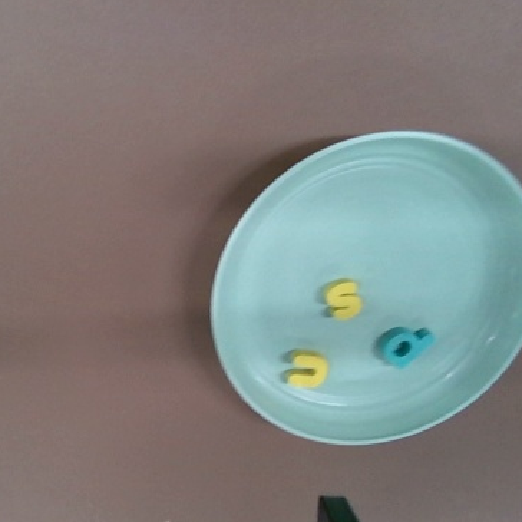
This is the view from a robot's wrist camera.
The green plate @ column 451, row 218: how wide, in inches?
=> approx. 7.8 in
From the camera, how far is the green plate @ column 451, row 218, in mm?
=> approx. 330 mm
